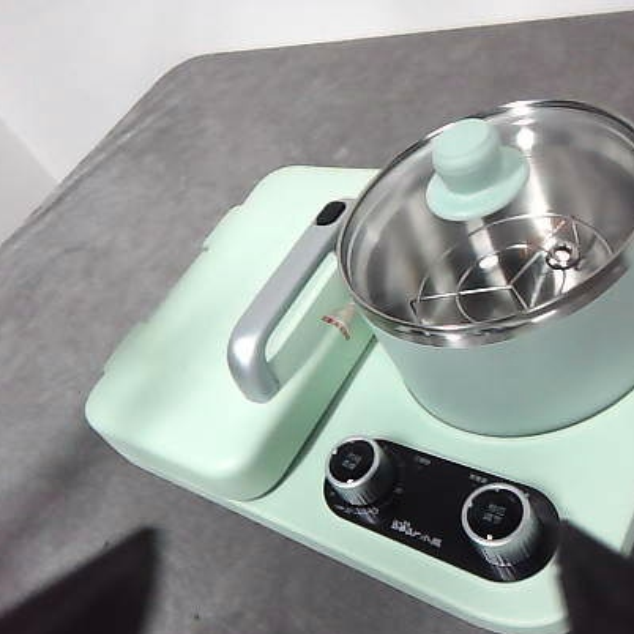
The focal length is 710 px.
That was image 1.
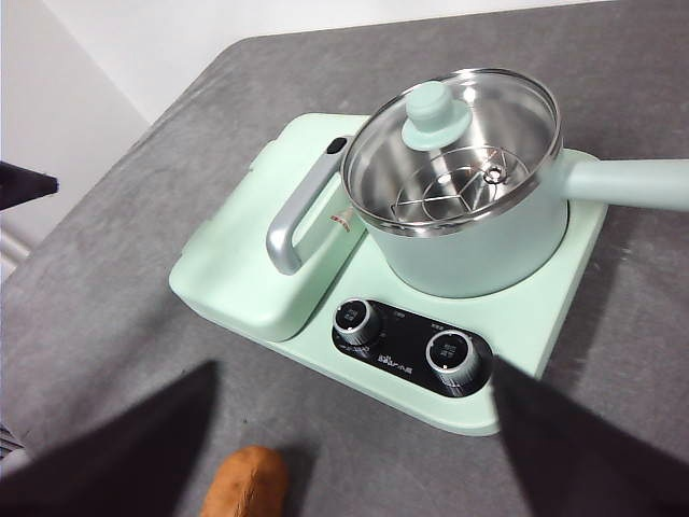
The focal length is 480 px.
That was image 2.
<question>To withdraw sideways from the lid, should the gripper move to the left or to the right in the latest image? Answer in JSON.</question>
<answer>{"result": "left"}</answer>
